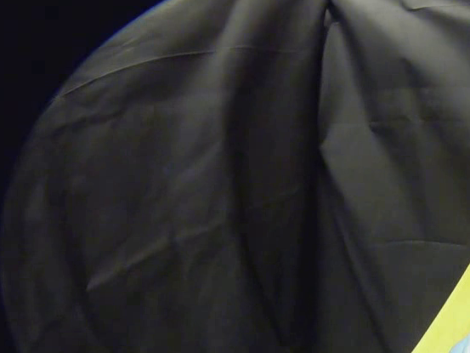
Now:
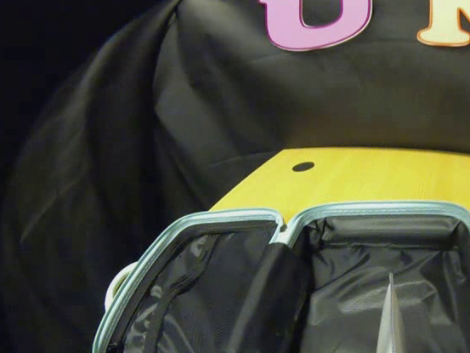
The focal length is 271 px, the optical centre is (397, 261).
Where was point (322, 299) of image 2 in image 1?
out of view
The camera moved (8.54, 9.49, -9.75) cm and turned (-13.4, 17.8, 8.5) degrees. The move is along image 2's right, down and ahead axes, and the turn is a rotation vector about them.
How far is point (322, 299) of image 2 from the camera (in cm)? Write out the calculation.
Same point in image 1: out of view, so can't triangulate
Depth ≈ 30.8 cm
